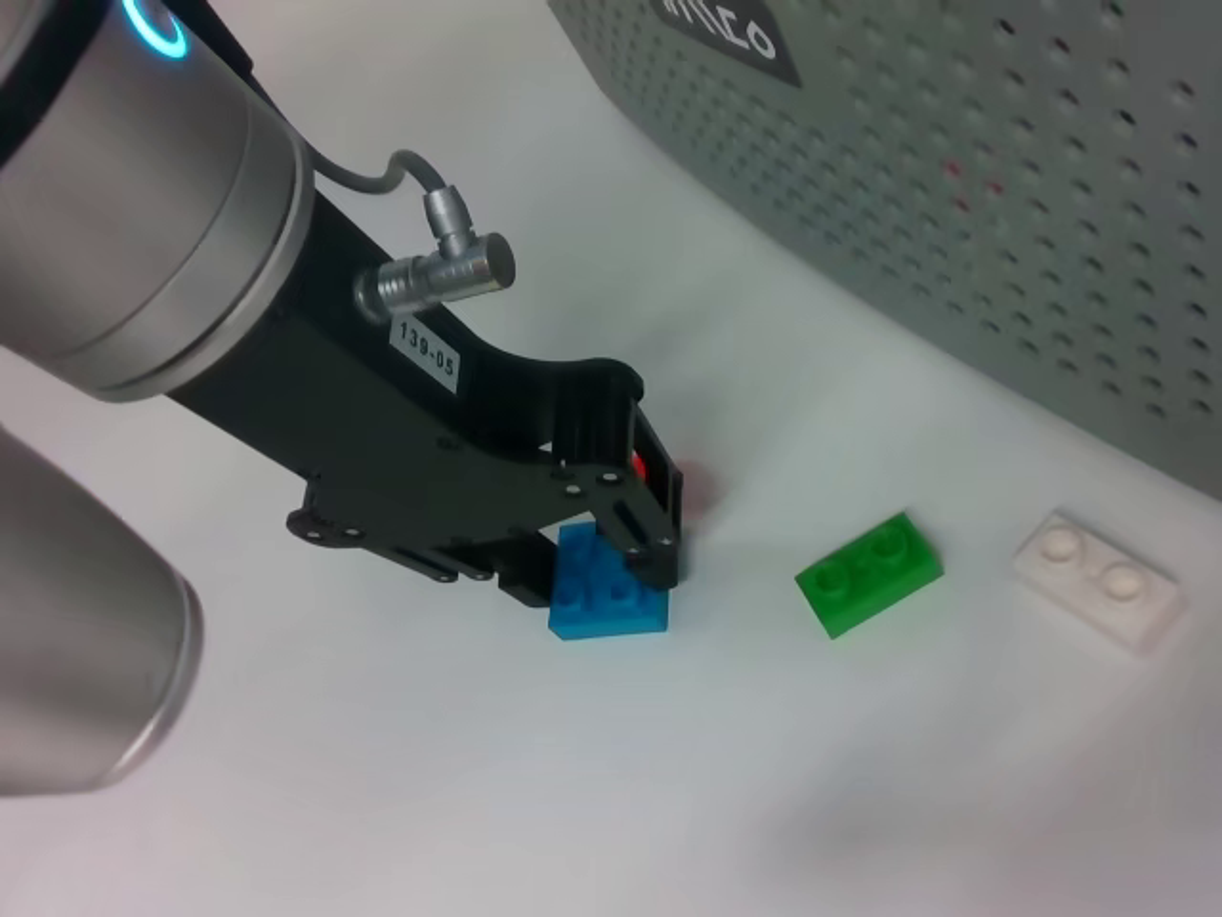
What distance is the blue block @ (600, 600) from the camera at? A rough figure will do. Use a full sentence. The blue block @ (600, 600) sits 30 centimetres from the camera.
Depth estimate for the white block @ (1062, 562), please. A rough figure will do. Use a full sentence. The white block @ (1062, 562) sits 26 centimetres from the camera.
